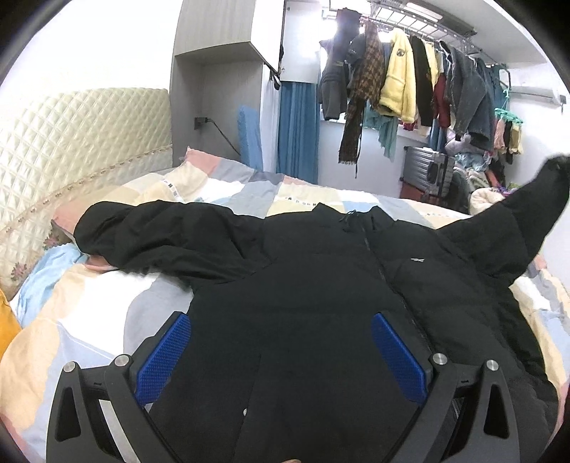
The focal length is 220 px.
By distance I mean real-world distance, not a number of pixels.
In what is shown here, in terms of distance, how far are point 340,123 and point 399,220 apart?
1.858 m

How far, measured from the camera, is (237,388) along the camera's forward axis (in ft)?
0.595

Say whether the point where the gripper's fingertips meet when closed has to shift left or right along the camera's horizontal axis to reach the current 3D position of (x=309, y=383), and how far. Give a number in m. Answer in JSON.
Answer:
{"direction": "right", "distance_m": 0.027}

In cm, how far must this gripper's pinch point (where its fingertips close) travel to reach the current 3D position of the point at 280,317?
14.5

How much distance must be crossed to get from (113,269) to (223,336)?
0.318 metres

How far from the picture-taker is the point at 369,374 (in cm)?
18.9

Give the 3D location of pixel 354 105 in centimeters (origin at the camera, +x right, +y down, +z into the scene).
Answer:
(47.6, -95.1, 117.2)

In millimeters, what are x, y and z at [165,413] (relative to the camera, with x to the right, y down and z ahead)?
(-108, 152, 137)

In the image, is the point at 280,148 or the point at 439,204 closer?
the point at 439,204

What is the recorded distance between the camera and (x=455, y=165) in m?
1.520

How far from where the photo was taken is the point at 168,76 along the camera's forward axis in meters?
0.826

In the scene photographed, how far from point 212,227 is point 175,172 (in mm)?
491

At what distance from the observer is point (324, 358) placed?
213mm

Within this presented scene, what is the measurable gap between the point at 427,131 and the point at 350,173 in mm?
1223

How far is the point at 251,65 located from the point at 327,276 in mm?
1469

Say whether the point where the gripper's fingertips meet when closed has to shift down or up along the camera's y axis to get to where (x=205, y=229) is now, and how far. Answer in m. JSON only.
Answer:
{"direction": "up", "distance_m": 0.069}

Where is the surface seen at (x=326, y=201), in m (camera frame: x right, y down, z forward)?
(0.156, -0.165, 0.748)

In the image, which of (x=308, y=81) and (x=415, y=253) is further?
(x=308, y=81)

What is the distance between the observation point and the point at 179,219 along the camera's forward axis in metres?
0.368

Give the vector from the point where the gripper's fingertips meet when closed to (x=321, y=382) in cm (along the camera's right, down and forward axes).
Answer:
(3.9, 9.9, 5.8)

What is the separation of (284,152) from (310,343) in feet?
6.940

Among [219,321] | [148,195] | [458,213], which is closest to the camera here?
[219,321]

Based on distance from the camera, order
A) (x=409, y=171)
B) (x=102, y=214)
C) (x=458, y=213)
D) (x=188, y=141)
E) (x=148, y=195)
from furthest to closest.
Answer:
(x=409, y=171) → (x=188, y=141) → (x=458, y=213) → (x=148, y=195) → (x=102, y=214)

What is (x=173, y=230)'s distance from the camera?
1.170ft

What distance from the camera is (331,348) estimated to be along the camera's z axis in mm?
224

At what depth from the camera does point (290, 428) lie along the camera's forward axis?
145 millimetres
